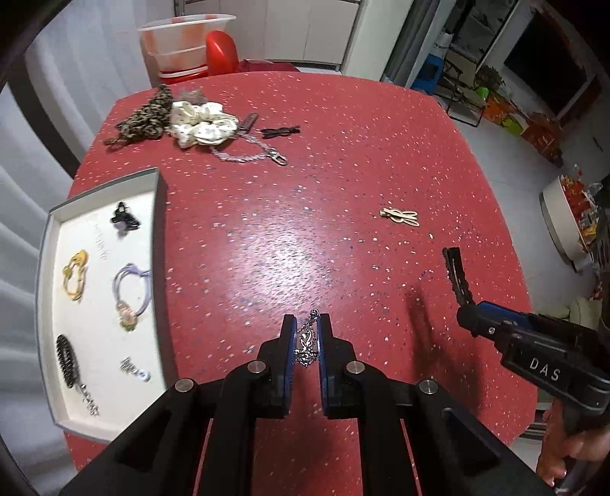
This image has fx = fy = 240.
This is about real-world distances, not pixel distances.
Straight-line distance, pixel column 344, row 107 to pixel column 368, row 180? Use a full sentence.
The segment joining pixel column 344, row 107 and pixel column 368, row 180 has a length of 16.8 centimetres.
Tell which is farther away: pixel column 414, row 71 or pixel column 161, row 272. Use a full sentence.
Given pixel column 414, row 71 and pixel column 161, row 272, the farther one from the lens is pixel column 414, row 71.
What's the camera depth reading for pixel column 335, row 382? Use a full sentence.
Relative to the camera, pixel column 335, row 382 sits at a depth of 7.4 centimetres.
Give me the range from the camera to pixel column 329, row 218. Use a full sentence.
Pixel column 329, row 218 appears at a camera distance of 25.8 centimetres.
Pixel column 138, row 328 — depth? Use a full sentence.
The image puts pixel column 138, row 328 at a depth of 18.5 centimetres.
